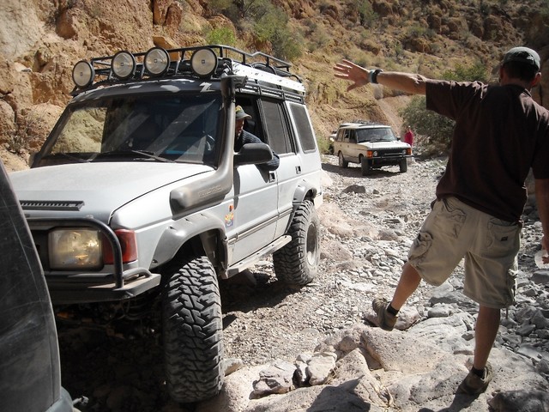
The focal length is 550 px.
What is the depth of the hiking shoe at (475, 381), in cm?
293.0
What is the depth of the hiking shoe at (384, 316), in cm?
333.0
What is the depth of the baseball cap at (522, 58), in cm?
281.0
